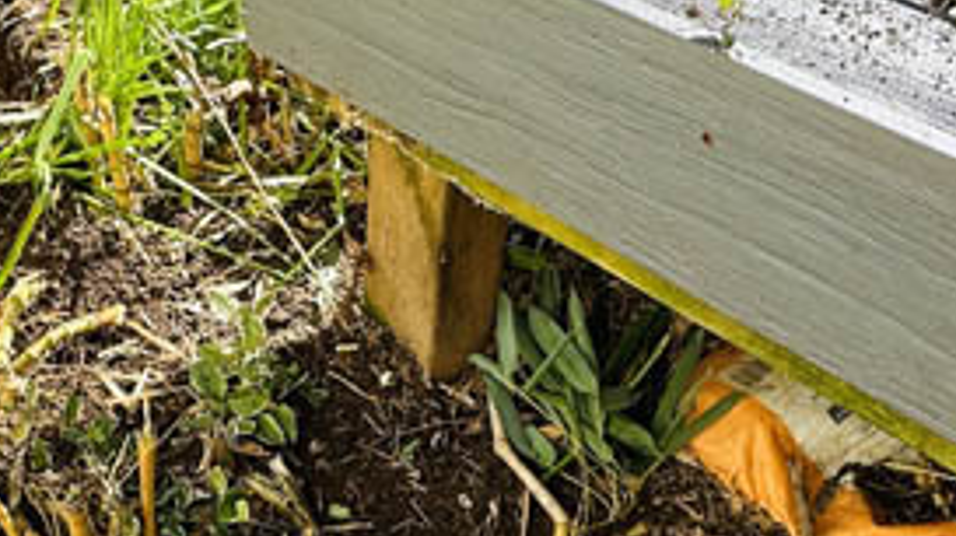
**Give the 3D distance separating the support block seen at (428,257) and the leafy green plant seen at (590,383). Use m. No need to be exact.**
Around 0.15 m

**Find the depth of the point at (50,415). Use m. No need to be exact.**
Around 1.25 m

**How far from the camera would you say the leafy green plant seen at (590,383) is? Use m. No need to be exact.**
Around 1.11 m

